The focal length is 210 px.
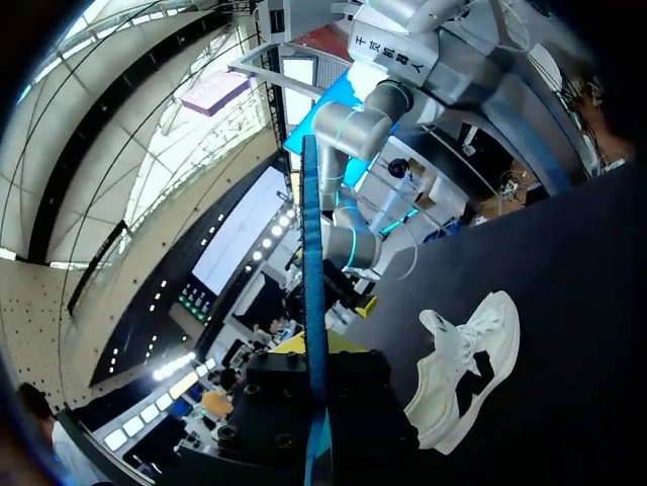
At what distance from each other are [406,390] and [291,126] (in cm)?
491.9

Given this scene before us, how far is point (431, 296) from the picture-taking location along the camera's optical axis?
1.833 ft

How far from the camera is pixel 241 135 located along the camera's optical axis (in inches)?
195.87

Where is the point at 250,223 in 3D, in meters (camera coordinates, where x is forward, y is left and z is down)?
(6.394, 2.220, -0.782)

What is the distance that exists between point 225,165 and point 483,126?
622.1cm

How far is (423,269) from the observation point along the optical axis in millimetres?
715

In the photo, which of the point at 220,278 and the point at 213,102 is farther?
the point at 220,278

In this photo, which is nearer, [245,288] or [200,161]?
[200,161]

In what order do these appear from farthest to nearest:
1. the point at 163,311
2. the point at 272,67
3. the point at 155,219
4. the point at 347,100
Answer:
the point at 163,311 → the point at 155,219 → the point at 272,67 → the point at 347,100

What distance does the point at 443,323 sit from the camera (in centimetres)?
23.2

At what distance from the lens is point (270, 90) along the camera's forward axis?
406.0cm

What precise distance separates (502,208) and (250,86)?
2.877m

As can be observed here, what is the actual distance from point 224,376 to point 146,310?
19.559 feet

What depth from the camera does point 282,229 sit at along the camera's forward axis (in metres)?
6.593

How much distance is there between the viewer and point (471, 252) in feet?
1.571

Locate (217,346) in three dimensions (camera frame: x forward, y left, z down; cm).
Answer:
(601.0, 345.9, 328.4)

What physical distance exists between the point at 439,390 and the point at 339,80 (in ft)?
6.474

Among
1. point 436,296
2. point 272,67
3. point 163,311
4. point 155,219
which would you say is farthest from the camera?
point 163,311

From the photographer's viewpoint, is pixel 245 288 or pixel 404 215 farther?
pixel 245 288

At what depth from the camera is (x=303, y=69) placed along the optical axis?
2276 millimetres

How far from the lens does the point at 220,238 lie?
246.86 inches

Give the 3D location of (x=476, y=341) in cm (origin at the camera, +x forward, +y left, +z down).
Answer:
(22.0, -21.8, 13.1)

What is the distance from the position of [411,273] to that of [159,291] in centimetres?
729.3
